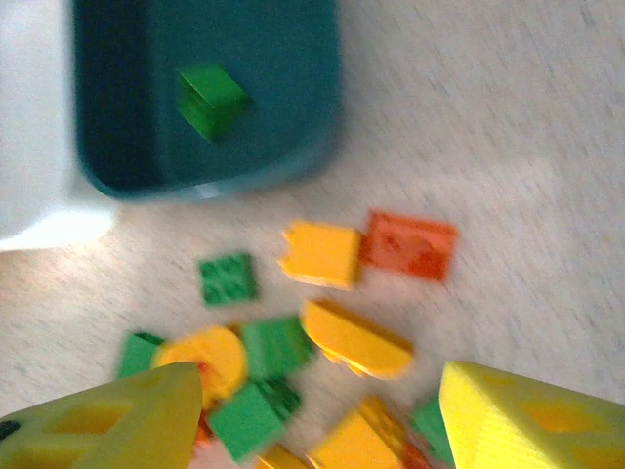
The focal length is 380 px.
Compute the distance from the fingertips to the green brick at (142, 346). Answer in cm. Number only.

20.6

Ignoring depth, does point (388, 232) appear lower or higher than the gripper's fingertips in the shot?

higher

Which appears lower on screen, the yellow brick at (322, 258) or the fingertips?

the fingertips

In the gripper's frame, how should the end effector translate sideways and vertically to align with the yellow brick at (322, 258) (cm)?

0.3 right, 3.1 down

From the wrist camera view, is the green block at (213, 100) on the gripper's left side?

yes

